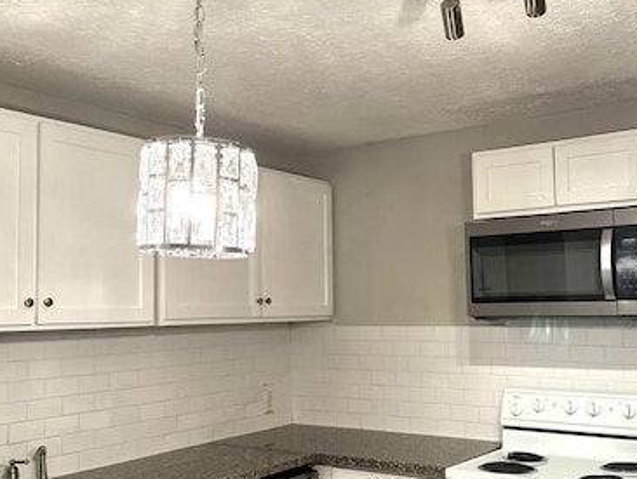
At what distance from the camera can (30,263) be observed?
2.67 metres

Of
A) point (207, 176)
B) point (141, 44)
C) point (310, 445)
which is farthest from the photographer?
point (310, 445)

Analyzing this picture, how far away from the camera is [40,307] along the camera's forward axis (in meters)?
2.70

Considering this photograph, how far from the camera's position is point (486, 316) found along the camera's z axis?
3.25 metres

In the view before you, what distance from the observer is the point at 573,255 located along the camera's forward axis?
3.00 metres

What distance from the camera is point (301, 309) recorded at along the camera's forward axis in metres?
3.88

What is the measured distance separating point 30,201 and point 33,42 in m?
0.53

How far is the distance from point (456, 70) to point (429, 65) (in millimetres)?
125

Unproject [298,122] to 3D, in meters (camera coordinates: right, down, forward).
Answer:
(-0.09, -0.53, 3.54)

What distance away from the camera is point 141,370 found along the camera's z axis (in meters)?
3.44

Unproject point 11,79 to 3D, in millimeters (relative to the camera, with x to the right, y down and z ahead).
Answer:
(-1105, -577, 2873)

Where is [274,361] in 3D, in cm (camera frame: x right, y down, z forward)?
(-24, 66, 415)

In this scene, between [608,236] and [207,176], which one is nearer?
[207,176]

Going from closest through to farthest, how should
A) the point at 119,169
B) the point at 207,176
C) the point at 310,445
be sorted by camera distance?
the point at 207,176, the point at 119,169, the point at 310,445

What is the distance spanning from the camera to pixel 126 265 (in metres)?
3.02

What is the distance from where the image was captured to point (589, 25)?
2.30m

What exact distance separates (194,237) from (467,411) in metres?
2.58

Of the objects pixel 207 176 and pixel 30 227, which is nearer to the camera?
pixel 207 176

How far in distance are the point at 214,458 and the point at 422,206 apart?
1552 millimetres

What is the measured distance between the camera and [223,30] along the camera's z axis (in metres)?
2.36

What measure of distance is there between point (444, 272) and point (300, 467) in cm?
116

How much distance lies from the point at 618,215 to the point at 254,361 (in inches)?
79.3
